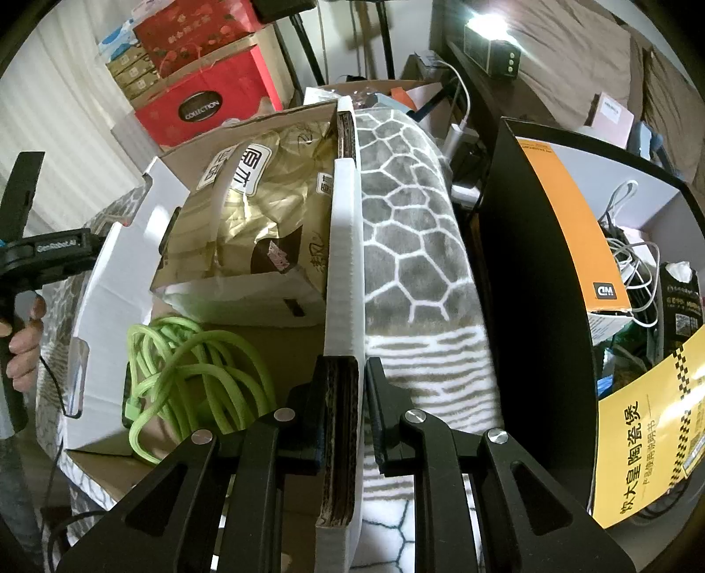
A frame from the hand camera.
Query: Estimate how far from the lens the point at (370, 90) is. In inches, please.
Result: ~20.7 inches
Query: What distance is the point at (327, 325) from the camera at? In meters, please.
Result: ~0.083 meters
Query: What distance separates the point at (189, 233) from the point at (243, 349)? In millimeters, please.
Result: ~65 millimeters
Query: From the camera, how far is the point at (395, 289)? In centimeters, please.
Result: ~15.4 centimeters
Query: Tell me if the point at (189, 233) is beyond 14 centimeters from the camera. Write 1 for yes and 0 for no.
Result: 0
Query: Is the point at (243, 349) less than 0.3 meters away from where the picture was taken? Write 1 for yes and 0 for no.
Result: 1
